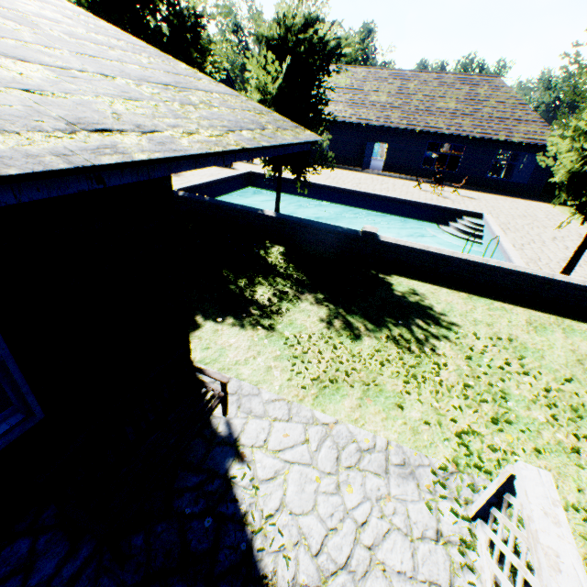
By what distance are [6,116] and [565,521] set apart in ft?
14.1

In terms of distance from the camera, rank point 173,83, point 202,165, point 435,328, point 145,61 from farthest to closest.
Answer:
point 435,328, point 145,61, point 173,83, point 202,165

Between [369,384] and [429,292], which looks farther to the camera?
[429,292]

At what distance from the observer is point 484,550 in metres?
3.01

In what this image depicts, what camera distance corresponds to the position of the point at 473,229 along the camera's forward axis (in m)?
15.5

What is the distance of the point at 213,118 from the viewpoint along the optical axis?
6.88 feet

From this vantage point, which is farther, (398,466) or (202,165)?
(398,466)

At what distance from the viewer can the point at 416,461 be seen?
383 centimetres

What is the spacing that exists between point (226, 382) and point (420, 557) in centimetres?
275

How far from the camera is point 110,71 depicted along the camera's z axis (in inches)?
78.8

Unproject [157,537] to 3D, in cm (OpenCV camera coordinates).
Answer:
(-135, 243, 291)

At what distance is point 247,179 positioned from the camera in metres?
19.9

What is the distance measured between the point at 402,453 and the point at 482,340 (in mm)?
3640

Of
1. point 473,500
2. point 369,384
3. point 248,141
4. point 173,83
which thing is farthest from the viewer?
point 369,384

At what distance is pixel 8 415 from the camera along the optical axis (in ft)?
9.11

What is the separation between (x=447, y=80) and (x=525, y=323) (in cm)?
2697

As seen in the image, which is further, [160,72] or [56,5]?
[56,5]

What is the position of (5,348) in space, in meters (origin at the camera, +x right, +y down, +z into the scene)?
(-2.32, 0.44, 2.37)

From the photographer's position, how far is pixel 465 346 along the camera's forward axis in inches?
237

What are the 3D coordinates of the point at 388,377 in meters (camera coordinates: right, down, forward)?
(1.64, 1.45, 5.06)

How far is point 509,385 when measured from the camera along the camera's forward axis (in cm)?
518

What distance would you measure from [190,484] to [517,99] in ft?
105

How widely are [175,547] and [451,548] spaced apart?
9.26 ft
